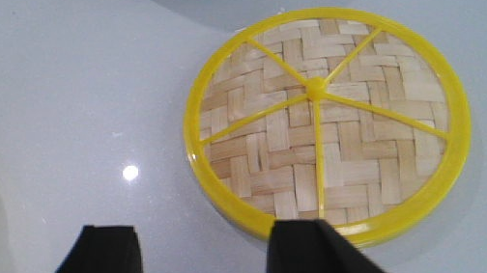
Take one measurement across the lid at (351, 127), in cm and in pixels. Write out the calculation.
Real span ≈ 21.7 cm
Opposite edges: (184, 113), (469, 137)
Apparent span = sqrt((469 - 184)^2 + (137 - 113)^2) = 286 px
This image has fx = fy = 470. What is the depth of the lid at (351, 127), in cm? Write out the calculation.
Distance from the camera = focal length * real span / apparent span = 470 * 21.7 / 286 = 35.7 cm
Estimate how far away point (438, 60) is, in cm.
38.5
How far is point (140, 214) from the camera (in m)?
0.390
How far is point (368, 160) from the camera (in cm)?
34.2
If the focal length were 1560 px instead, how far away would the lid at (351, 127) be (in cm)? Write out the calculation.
Distance from the camera = focal length * real span / apparent span = 1560 * 21.7 / 286 = 118.4 cm
